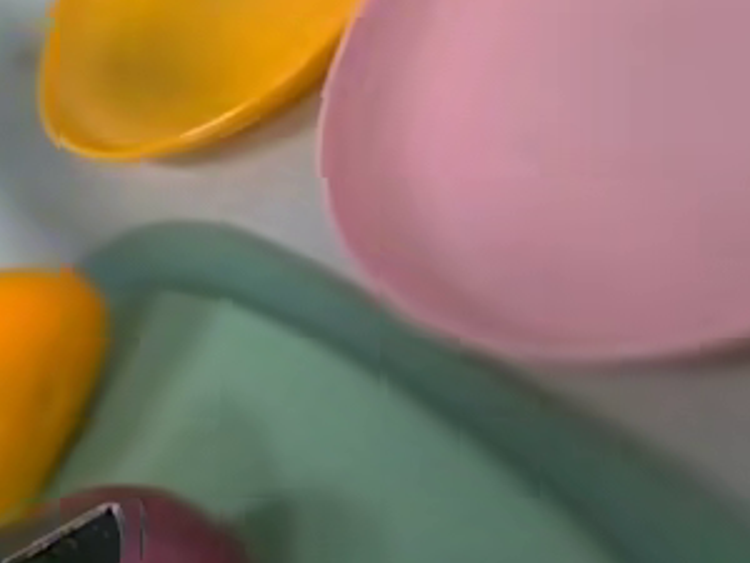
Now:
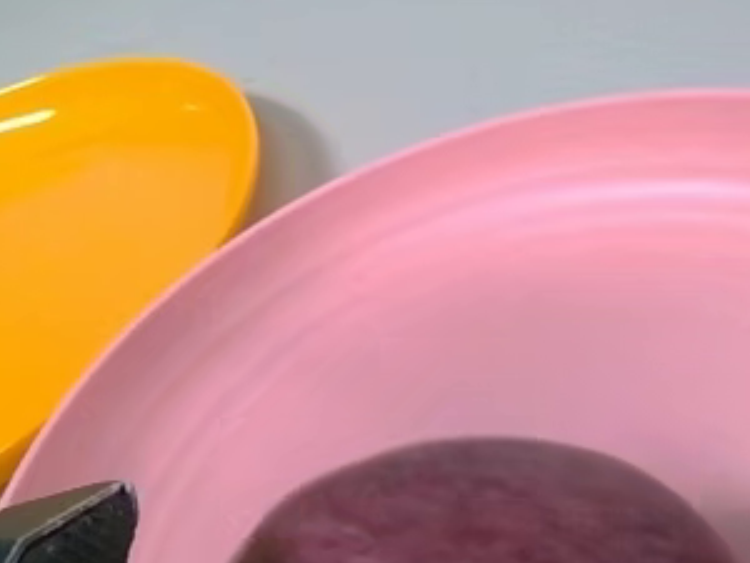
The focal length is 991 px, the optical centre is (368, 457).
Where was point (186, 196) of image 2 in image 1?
out of view
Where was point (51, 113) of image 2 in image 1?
out of view
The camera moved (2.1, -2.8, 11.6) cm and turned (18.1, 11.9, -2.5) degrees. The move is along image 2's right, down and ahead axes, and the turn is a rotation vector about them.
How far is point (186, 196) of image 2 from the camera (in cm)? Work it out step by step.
Same point in image 1: out of view, so can't triangulate
Estimated depth ≈ 28.1 cm
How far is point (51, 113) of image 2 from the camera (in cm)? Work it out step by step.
Same point in image 1: out of view, so can't triangulate
Estimated depth ≈ 32.8 cm
